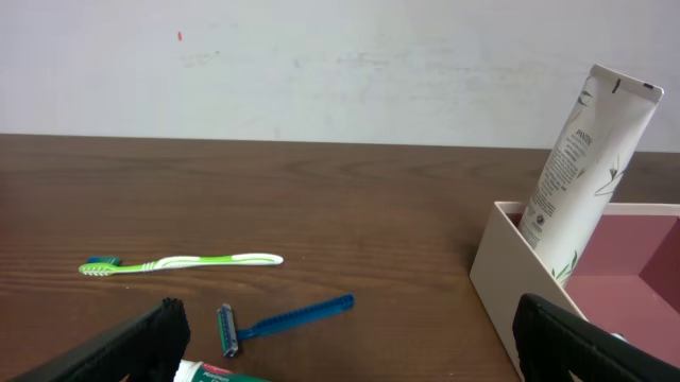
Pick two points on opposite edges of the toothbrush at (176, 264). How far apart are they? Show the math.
Real size ≈ 19.2 cm
Endpoints: (80, 266), (281, 262)
Size in the image = √((281 - 80)² + (266 - 262)²) = 201 px
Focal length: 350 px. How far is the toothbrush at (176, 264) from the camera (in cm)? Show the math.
Distance from the camera = focal length · real size / size in the image = 350 · 19.2 / 201 = 33.4 cm
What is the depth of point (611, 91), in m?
0.21
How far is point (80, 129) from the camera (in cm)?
58.4
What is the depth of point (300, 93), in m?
0.58
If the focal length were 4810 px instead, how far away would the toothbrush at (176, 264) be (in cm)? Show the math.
Distance from the camera = focal length · real size / size in the image = 4810 · 19.2 / 201 = 459.5 cm
